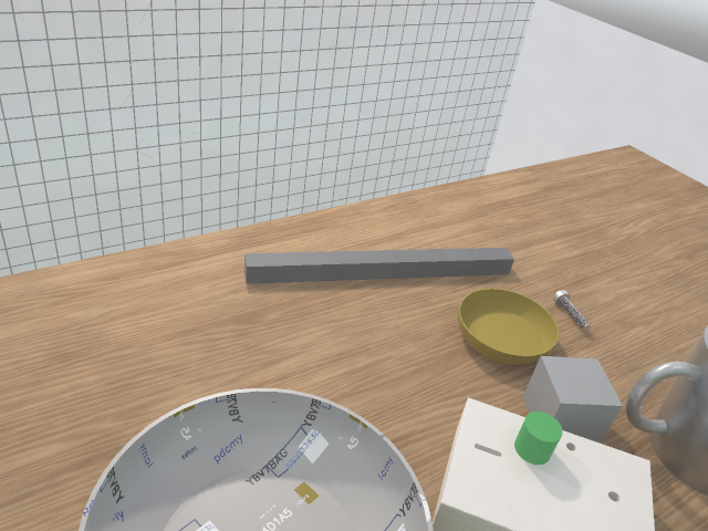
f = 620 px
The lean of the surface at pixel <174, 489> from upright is 63 deg.
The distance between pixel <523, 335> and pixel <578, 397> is 11.5cm.
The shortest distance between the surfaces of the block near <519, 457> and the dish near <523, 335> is 7.3cm.
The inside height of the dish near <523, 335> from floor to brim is 1.7cm.
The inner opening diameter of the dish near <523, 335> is 8.4cm.
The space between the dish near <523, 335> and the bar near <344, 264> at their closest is 4.5cm.
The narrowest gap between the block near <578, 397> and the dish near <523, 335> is 2.4cm.
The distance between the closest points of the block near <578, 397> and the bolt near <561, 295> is 8.4cm.
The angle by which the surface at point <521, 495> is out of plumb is 90 deg.
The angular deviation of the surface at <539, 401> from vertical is 0 deg.
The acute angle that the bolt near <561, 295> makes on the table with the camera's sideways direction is 73 deg.
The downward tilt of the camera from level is 36 deg.
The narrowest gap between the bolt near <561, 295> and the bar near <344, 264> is 5.1cm.
